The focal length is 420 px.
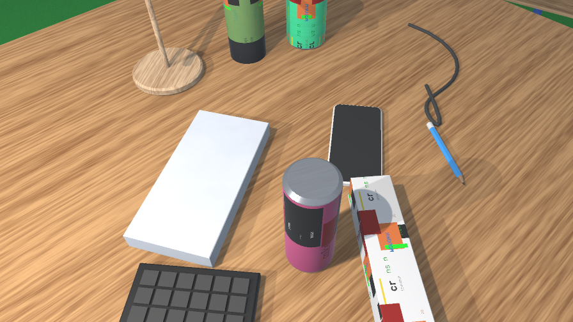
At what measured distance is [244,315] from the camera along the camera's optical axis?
40.2 centimetres

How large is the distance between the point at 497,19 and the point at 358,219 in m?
0.535

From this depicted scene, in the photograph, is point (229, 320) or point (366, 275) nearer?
point (229, 320)

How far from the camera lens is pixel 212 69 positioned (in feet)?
2.213

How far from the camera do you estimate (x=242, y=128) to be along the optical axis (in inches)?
21.79

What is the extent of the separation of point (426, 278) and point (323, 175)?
17.9 cm

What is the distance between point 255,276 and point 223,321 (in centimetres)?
5.4

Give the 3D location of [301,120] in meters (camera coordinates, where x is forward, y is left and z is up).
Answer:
(0.595, -0.022, 0.058)

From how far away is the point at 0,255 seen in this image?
1.527 feet

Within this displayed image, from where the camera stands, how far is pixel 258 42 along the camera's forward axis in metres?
0.661

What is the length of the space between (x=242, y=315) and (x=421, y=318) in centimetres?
16.7

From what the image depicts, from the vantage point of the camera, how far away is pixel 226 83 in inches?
25.67

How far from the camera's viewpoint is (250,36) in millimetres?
645

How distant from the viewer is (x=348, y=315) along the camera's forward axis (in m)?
0.414

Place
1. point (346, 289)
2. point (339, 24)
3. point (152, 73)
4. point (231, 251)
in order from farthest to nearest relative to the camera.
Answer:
1. point (339, 24)
2. point (152, 73)
3. point (231, 251)
4. point (346, 289)

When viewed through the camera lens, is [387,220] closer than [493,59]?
Yes

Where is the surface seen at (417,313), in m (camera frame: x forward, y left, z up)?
(0.378, -0.119, -0.139)
